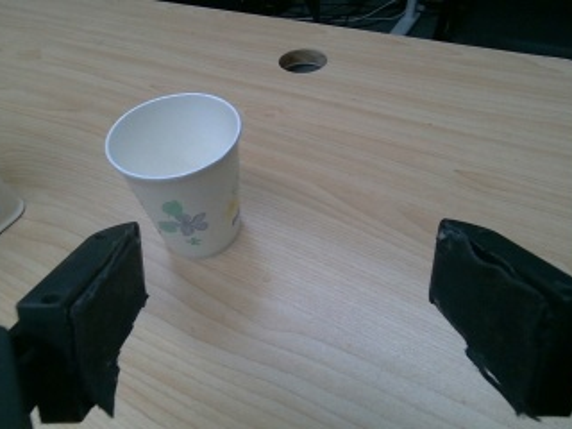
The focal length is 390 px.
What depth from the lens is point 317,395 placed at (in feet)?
0.623

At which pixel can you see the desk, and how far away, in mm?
(378,126), 327 mm

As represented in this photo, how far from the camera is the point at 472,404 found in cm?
18.7

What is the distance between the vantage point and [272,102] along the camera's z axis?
0.354m

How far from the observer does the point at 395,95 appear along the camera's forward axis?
35.6cm

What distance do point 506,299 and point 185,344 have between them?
0.565ft

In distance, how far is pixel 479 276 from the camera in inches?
3.19

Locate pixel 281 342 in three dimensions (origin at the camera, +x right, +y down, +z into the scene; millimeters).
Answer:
(-3, 68, 208)

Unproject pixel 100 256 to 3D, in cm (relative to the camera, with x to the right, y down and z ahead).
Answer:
(-3.8, 0.9, 7.6)

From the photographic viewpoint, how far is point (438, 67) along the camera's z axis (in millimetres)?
385

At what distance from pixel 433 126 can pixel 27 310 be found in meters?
0.324

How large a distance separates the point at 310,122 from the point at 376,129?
0.055m

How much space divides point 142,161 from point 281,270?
106mm

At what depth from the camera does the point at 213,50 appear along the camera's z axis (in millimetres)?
426

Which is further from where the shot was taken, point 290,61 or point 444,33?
point 444,33

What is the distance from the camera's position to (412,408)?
186mm

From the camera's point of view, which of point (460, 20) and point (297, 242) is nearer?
point (297, 242)

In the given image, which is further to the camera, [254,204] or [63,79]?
[63,79]

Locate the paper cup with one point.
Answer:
[177, 170]
